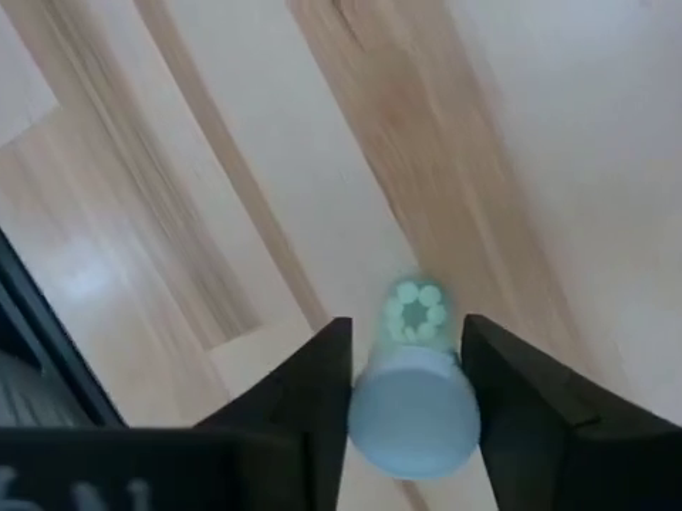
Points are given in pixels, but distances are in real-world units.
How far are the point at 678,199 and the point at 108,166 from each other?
0.583ft

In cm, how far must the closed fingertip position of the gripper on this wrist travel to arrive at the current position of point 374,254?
4.2

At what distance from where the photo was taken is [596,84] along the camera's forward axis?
117 millimetres

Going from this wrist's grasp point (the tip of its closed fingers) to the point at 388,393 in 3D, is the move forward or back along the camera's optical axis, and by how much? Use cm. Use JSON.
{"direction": "back", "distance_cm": 2.3}

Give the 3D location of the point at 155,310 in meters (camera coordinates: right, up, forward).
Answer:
(-0.069, -0.020, 0.175)

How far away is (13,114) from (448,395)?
17.6 cm

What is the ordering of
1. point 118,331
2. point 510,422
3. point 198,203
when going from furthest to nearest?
point 118,331
point 198,203
point 510,422

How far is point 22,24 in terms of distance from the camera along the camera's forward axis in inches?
6.14

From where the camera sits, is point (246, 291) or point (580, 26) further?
point (246, 291)

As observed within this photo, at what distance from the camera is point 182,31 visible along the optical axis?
0.467 feet

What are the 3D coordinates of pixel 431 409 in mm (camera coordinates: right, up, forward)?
(17, -28, 84)

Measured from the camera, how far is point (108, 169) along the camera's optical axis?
0.16 m

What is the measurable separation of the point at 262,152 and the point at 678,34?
0.12 meters

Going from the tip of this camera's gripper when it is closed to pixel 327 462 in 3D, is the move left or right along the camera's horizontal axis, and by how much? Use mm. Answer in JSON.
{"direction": "left", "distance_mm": 18}

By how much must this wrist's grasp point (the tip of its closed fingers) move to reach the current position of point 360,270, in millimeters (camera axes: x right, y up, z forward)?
(-9, 14, 40)

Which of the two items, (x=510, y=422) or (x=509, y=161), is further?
(x=509, y=161)

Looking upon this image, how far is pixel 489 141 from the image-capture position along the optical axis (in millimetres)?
127

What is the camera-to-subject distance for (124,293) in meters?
0.18

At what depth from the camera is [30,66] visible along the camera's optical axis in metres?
0.16

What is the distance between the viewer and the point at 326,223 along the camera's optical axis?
0.15 meters

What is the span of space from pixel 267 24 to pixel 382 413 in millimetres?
113

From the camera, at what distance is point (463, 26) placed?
0.398 feet

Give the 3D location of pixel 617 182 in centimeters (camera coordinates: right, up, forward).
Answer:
(7.6, 2.0, 12.1)

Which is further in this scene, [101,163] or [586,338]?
[101,163]

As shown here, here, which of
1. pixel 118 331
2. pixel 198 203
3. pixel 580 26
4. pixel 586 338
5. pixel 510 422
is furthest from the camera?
pixel 118 331

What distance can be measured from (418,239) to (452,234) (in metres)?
0.01

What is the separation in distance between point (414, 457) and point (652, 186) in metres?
0.10
